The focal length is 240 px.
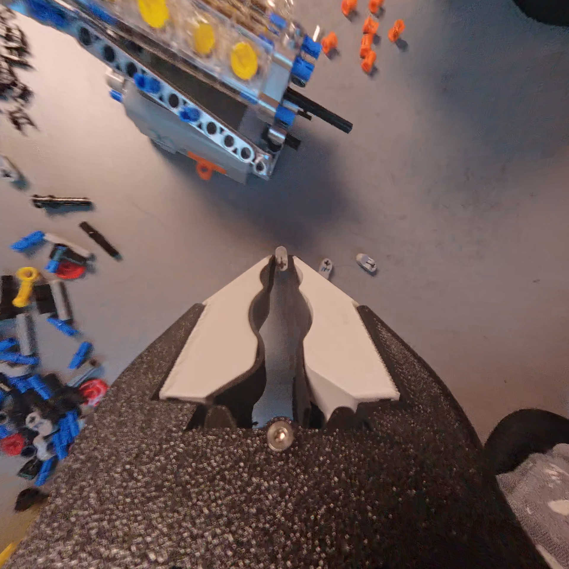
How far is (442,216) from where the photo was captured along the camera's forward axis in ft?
0.605

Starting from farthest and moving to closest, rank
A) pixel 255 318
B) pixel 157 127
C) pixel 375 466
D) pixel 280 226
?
pixel 280 226
pixel 157 127
pixel 255 318
pixel 375 466

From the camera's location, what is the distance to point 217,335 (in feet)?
0.271

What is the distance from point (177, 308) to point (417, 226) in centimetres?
18.2

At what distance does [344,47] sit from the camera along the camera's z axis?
0.161 m

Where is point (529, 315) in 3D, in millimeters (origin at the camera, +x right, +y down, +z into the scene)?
(212, 27, 207)

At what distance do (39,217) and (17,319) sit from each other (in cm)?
5.8

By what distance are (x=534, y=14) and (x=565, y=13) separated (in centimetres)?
2.3

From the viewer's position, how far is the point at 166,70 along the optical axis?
10.4 cm

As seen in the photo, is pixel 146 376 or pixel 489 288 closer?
pixel 146 376

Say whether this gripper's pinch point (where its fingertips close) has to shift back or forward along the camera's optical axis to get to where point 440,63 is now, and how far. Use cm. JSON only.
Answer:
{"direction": "forward", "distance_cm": 2.2}

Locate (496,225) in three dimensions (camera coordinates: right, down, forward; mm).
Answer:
(172, -48, 194)

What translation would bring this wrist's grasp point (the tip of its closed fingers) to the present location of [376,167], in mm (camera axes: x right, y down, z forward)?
(66, -69, 19)

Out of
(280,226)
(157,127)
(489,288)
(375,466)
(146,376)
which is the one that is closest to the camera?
(375,466)

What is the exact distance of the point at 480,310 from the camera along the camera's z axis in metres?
0.198

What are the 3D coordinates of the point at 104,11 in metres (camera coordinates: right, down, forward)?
(-0.062, -0.093, 0.082)

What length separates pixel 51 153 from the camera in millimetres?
134

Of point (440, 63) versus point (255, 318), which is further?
point (440, 63)

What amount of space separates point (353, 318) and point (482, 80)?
22.8cm

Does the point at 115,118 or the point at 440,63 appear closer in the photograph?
the point at 115,118

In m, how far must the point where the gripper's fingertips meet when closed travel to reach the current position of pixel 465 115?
0.181

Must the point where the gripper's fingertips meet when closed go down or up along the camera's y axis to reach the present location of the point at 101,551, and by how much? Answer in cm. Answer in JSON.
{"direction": "down", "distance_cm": 5.7}

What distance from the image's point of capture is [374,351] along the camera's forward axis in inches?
3.02

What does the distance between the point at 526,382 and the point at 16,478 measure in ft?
1.253

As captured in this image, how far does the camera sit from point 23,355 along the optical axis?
13.5cm

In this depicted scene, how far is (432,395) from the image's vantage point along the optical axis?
6.4cm

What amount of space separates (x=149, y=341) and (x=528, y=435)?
0.996 feet
